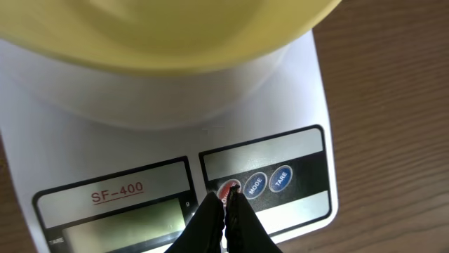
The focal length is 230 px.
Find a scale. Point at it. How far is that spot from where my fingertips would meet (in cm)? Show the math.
Where the fingertips would meet: pixel (224, 207), depth ≈ 9.5 cm
Scale: pixel (114, 179), depth ≈ 10.2 cm
Forward = object depth − fingertip depth = 10.2 − 9.5 = 0.7 cm
Right of the fingertips ≈ -4.9 cm
Down from the fingertips ≈ -1.0 cm
Total distance = √(forward² + right² + down²) = √(0.7² + (-4.9)² + (-1.0)²) = 5.0 cm
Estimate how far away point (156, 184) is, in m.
0.11
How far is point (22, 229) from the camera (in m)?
0.11
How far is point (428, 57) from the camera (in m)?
0.16
